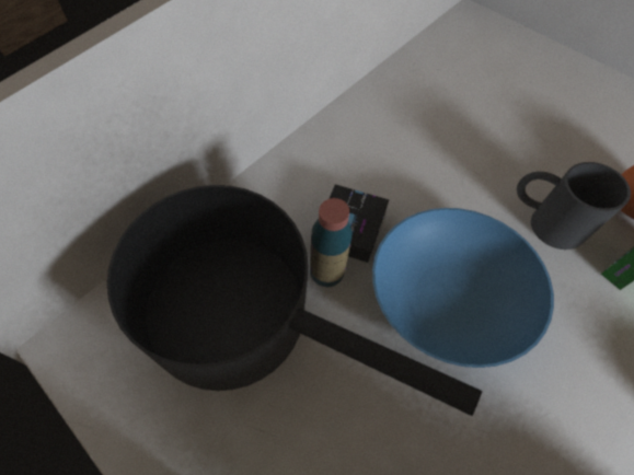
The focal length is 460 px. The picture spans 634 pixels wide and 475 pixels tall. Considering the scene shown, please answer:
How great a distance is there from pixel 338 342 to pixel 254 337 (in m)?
0.152

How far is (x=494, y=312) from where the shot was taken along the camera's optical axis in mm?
553

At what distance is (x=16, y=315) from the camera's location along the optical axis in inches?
18.85

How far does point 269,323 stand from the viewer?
1.758ft

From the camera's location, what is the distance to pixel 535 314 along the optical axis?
52.7cm

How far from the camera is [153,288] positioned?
55.2cm

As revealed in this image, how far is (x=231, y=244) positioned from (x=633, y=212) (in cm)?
49.2

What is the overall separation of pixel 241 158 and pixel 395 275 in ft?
0.849

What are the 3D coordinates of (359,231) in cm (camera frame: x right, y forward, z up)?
(5.0, 57.1, 0.7)

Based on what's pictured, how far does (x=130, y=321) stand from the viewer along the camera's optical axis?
467mm

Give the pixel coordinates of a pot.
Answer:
(235, 296)

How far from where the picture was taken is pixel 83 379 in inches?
19.58

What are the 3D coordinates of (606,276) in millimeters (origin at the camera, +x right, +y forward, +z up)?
(339, 583, -47)

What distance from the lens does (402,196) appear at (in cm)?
63.7

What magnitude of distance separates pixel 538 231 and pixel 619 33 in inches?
14.09

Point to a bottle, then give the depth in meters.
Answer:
[330, 243], 0.478 meters
